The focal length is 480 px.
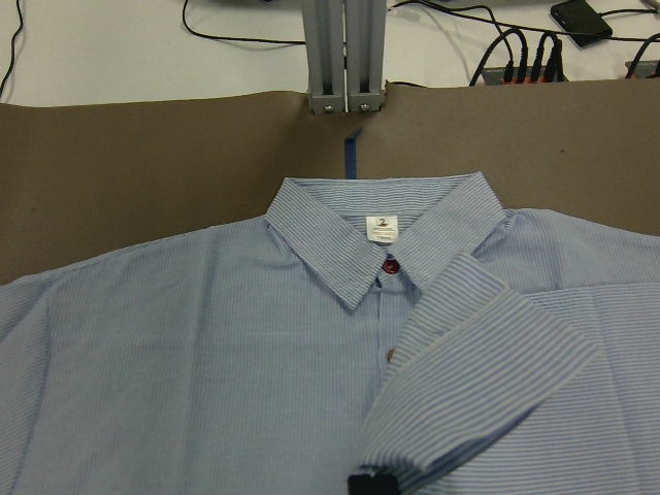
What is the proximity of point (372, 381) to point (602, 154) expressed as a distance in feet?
0.93

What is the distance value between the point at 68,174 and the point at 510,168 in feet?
1.28

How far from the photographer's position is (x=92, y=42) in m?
0.66

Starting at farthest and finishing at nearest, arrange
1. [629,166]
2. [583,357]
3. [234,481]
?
[629,166] > [234,481] > [583,357]

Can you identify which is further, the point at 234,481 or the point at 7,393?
the point at 7,393

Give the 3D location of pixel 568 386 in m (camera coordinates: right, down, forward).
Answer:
(0.163, 0.096, 0.328)

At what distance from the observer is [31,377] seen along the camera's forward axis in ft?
1.13

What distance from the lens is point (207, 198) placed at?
1.348ft

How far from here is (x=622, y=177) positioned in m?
0.40

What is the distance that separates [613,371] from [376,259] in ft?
0.60

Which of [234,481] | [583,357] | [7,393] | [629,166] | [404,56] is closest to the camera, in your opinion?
[583,357]

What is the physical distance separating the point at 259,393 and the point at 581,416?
0.22 meters

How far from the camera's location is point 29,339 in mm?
357

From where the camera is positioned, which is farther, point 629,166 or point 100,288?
point 629,166

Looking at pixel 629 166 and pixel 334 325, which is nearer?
pixel 334 325

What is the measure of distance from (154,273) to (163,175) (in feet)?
0.31

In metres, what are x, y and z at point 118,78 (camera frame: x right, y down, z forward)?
(-0.280, -0.219, 0.625)

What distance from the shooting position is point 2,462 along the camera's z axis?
1.049 feet

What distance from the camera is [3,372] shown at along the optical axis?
1.141 feet

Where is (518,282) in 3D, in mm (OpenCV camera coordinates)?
(142, 27, 363)

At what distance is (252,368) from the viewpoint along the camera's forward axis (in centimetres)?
34.2

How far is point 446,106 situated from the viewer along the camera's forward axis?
0.44 m

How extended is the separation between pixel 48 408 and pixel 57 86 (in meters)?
0.46
